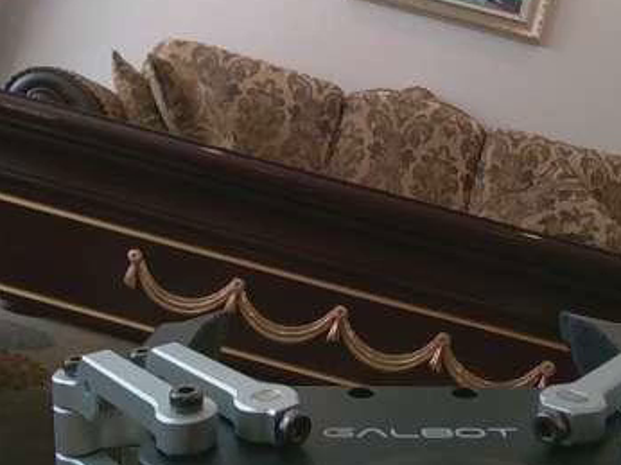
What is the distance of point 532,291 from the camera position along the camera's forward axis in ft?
2.316

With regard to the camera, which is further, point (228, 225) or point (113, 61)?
point (113, 61)

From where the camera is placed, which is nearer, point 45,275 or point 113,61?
point 45,275

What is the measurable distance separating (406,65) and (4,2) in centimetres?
168.1

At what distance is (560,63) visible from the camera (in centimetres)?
272.5

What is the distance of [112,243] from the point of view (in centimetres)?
75.0

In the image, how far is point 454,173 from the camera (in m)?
2.475

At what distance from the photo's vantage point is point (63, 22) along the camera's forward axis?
289.0 centimetres

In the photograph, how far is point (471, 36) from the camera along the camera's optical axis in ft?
9.044

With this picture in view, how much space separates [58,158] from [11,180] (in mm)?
56

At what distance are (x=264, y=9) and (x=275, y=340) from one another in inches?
91.63

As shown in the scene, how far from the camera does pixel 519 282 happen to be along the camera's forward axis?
0.706 meters

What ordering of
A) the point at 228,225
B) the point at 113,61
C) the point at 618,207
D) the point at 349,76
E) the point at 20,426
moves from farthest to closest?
the point at 349,76, the point at 618,207, the point at 113,61, the point at 20,426, the point at 228,225

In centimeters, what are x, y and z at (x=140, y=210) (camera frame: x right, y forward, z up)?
(-17.5, 74.3, 2.4)

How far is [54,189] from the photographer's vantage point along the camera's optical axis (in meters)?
0.750

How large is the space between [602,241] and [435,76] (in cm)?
96.6

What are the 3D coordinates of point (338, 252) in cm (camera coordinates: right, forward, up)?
(2.9, 72.5, -1.9)

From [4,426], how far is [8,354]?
40.0 centimetres

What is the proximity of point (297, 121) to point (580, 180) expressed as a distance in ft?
3.330

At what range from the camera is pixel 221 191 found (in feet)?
2.375

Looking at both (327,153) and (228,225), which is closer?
(228,225)

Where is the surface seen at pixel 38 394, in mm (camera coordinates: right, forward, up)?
(-515, 1408, -304)

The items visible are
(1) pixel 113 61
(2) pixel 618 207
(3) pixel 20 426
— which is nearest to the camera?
(3) pixel 20 426
